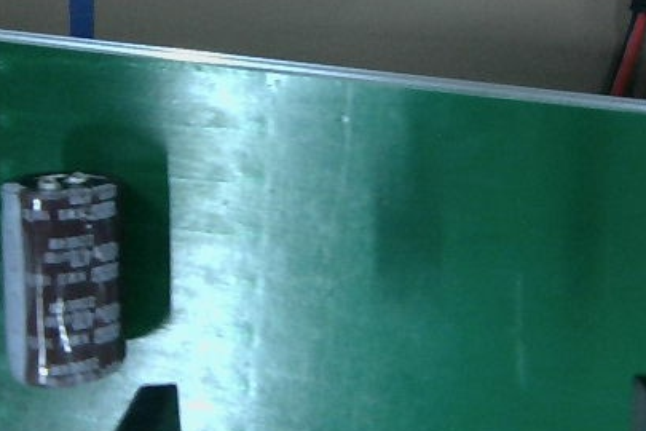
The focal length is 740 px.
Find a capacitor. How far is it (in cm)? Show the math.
Location: (59, 217)
Edge pixels: (58, 175), (66, 385)
Span in pixels = sqrt((66 - 58)^2 + (385 - 175)^2) = 210 px
Physical span: about 5.7 cm
Distance = focal length * physical span / span in pixels = 740 * 5.7 / 210 = 20.1 cm
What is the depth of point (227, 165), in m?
0.200
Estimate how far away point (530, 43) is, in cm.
24.6
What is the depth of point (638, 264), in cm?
18.0
